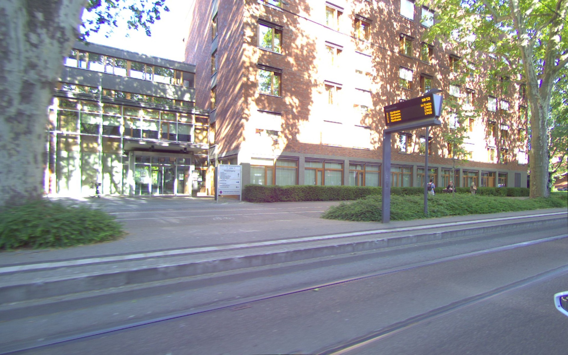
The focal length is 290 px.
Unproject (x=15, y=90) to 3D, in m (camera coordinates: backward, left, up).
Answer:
(-4.98, 4.62, 1.47)

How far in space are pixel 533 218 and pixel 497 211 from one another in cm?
233

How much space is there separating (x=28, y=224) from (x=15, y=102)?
2.05 meters

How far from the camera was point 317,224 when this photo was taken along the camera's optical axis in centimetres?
810

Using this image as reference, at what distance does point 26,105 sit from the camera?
5165mm

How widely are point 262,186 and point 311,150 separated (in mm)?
6078

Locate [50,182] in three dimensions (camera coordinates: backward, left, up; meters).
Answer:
(-20.85, 16.89, -0.17)

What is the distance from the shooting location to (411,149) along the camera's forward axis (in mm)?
28757

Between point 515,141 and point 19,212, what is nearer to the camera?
point 19,212

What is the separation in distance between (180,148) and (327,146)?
11440mm

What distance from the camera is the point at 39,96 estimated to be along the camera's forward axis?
211 inches

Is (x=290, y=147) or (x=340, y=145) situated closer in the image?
(x=290, y=147)

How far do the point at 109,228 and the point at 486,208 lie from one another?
577 inches

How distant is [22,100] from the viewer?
16.7 feet

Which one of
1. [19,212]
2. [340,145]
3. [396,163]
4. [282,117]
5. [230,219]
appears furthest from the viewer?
[396,163]

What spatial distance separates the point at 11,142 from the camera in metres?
5.13

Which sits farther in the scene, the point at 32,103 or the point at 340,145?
the point at 340,145

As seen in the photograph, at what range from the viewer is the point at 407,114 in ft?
27.2

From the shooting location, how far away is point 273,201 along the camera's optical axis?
17.9 m

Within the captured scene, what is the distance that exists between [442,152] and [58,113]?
35793mm

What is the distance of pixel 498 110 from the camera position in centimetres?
3805

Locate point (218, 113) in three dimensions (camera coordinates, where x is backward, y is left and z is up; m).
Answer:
(-23.64, 5.51, 5.16)

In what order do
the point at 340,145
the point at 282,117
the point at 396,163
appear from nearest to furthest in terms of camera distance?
1. the point at 282,117
2. the point at 340,145
3. the point at 396,163
